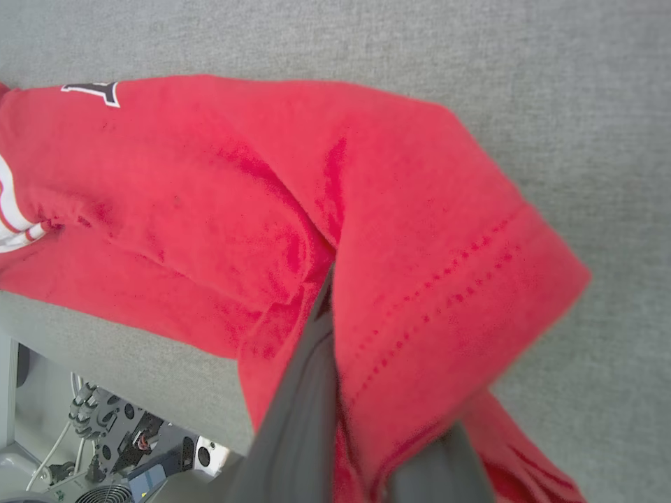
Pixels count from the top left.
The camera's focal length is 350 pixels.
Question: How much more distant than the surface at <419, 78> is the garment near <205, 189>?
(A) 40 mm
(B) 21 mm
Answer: A

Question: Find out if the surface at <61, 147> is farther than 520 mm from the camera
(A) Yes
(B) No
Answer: B

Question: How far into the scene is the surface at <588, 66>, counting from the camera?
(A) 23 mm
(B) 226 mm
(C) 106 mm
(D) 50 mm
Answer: C

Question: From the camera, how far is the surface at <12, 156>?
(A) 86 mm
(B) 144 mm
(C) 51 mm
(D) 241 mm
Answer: D

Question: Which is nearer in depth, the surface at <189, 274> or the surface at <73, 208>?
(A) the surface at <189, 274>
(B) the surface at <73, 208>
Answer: A

